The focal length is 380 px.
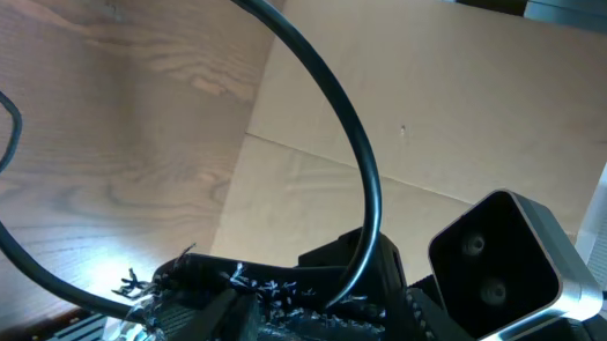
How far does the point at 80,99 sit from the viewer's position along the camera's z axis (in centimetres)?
47.0

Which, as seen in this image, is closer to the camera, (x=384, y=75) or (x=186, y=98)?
(x=186, y=98)

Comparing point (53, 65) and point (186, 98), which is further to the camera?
point (186, 98)

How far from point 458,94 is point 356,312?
76.8 centimetres

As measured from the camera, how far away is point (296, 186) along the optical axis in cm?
90.3

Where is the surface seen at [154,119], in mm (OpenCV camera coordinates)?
(-235, -80, 606)

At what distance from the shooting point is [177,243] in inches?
31.39

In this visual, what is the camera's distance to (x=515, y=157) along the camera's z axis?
765 mm

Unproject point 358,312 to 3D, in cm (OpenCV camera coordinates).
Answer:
(1.9, 4.9, 12.7)

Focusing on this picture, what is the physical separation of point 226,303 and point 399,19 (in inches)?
33.85

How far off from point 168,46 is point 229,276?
0.557 m

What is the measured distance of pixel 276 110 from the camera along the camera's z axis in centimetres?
91.4

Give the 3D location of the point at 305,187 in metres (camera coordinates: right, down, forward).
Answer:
(0.007, 0.042, 0.896)

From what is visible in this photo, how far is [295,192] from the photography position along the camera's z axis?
904 mm

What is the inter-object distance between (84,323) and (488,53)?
88.6cm

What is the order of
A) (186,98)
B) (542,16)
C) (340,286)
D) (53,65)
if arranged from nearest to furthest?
(340,286) < (53,65) < (186,98) < (542,16)

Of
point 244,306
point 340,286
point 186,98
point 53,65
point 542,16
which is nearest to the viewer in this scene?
point 244,306

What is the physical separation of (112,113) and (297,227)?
49.9cm

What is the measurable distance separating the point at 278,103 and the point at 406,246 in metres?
0.450

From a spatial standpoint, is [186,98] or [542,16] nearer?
[186,98]

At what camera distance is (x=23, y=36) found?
387mm

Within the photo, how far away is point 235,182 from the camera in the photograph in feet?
3.113

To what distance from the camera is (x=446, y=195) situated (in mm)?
805
